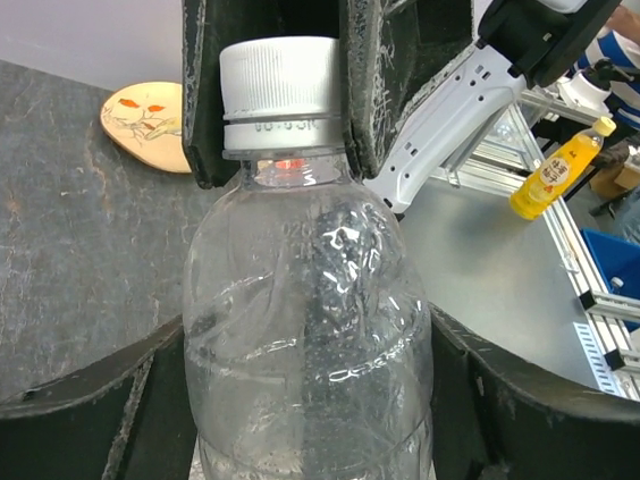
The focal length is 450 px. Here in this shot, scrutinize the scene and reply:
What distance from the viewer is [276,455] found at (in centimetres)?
9.0

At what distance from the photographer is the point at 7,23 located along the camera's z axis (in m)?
0.67

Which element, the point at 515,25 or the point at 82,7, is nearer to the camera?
the point at 515,25

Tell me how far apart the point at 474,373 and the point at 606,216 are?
3082 mm

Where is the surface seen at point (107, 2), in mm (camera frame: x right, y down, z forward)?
(-315, -351, 658)

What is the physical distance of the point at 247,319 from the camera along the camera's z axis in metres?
0.09

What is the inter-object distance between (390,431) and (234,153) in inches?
2.73

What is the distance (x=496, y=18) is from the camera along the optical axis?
0.44 metres

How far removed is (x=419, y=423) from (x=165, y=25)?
2.435 feet

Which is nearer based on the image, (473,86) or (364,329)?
(364,329)

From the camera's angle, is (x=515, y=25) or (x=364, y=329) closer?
(x=364, y=329)

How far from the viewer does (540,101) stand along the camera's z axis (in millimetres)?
1218

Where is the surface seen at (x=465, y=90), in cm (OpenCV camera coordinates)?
(15.2, -15.6, 46.5)

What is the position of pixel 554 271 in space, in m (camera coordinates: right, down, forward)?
(0.430, 0.059, 0.811)

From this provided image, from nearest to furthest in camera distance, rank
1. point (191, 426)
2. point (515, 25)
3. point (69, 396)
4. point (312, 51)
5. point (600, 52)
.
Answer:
point (69, 396) < point (312, 51) < point (191, 426) < point (515, 25) < point (600, 52)

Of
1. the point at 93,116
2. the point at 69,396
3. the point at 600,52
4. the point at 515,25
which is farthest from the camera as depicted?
the point at 600,52

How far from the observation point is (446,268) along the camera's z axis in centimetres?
71.4

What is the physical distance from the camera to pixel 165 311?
50.7 cm

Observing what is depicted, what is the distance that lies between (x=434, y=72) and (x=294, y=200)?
0.202 ft

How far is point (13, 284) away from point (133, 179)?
20.6 cm

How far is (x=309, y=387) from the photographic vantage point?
0.09 metres

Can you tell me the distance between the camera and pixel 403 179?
50.1 cm

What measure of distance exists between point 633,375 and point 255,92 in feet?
2.78
